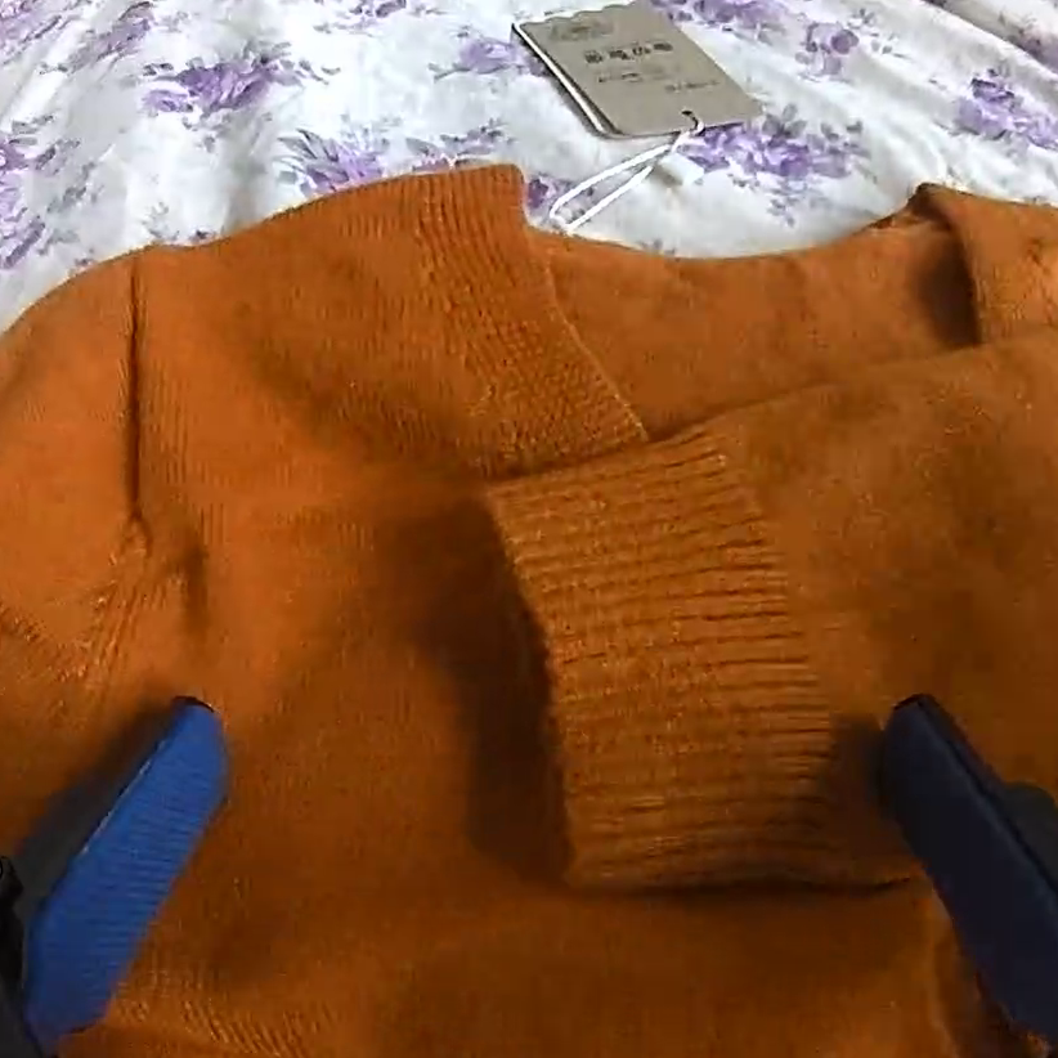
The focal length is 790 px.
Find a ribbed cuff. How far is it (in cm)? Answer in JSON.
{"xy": [707, 766], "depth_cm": 9.8}
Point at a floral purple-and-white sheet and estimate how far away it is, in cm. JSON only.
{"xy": [192, 80], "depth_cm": 21.1}
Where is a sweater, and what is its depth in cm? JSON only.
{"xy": [550, 974], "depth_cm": 8.7}
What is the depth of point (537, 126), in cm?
20.9
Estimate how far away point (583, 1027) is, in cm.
8.3
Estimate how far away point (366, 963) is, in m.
0.085
